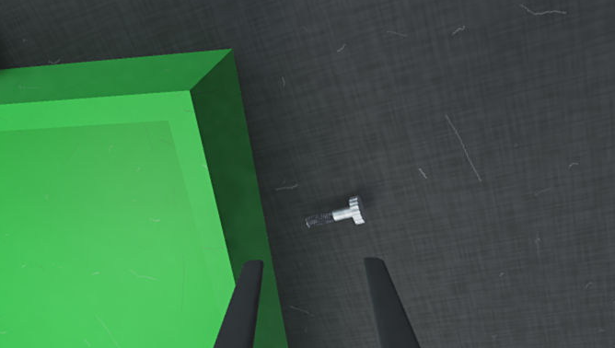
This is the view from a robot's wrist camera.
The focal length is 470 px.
Query: Estimate depth: the tray @ (84, 221). Report lengths in centimetres. Number only.
Result: 18.6
Query: Estimate depth: the bolt @ (340, 214). Report lengths in centimetres. Number only.
Result: 16.5
Query: Estimate depth: the spot at (32, 18). Report lengths in centimetres. Number only.
Result: 15.1
Query: Estimate depth: the spot at (56, 61). Report lengths in centimetres. Number only.
Result: 15.7
Query: Estimate depth: the spot at (261, 201). Report lengths in centimetres. Number only.
Result: 17.5
Query: Estimate depth: the spot at (522, 150). Report lengths in centimetres. Number only.
Result: 15.3
Query: Range to the spot at (37, 11), in centimetres? Number only.
Result: 15.0
Query: Estimate the distance that separates the tray @ (84, 221) and the bolt @ (340, 214). Report lengths in centimetres. Number only.
Result: 10.2
